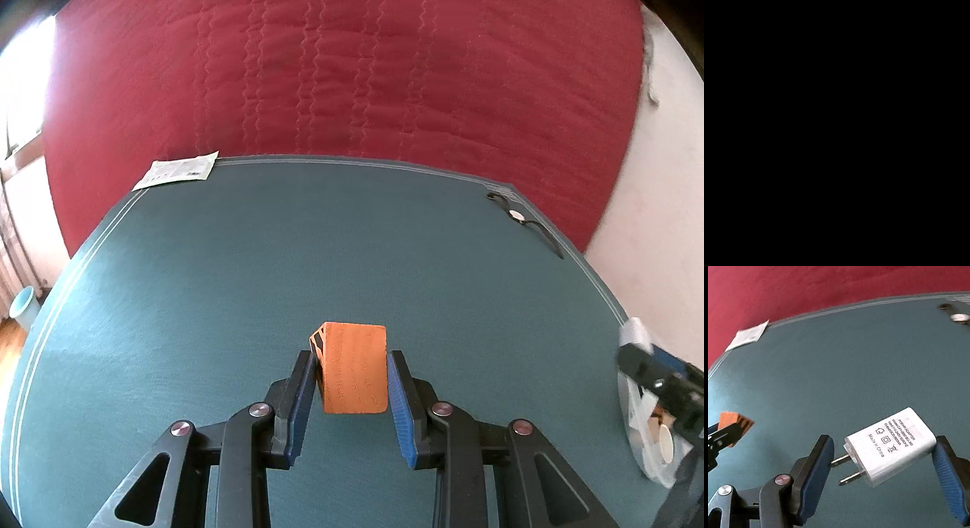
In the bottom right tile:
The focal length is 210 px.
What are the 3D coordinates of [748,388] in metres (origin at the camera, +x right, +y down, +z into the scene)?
(-0.174, -0.014, 0.371)

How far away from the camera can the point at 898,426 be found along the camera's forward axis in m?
0.110

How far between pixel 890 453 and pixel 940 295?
0.488 m

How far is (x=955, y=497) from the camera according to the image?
0.221ft

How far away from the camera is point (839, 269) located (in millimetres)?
477

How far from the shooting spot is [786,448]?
244 millimetres

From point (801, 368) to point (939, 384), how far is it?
230mm

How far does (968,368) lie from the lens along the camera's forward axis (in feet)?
0.784

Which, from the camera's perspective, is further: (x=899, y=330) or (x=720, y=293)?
(x=720, y=293)

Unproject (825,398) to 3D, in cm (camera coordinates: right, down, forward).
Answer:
(-1.9, 0.2, 28.6)

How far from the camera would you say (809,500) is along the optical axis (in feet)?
0.261

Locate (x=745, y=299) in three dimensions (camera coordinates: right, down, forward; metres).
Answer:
(-0.320, -0.305, 0.578)

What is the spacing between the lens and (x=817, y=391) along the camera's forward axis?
0.301 metres

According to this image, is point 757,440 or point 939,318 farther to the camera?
point 939,318

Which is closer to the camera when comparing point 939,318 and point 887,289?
point 939,318

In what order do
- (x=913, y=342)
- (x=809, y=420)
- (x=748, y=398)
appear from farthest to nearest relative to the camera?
(x=748, y=398) > (x=913, y=342) > (x=809, y=420)

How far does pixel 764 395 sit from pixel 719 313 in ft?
1.710

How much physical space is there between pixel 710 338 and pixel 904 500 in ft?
2.855

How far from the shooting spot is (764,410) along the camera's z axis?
0.310 meters

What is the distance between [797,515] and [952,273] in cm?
58.1

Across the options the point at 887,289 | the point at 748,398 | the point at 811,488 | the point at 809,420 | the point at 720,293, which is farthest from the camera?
the point at 720,293

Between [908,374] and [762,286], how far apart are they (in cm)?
53.1

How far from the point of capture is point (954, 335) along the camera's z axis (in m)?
0.299
